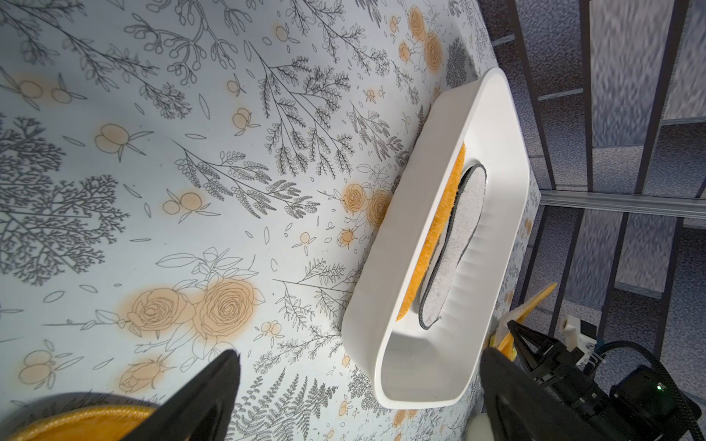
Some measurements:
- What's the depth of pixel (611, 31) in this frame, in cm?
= 36.7
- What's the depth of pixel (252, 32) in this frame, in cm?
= 16.9
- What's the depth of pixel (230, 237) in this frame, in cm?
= 17.9
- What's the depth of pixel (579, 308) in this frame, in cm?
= 66.0
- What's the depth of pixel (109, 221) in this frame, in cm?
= 13.5
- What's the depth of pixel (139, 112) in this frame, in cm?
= 13.7
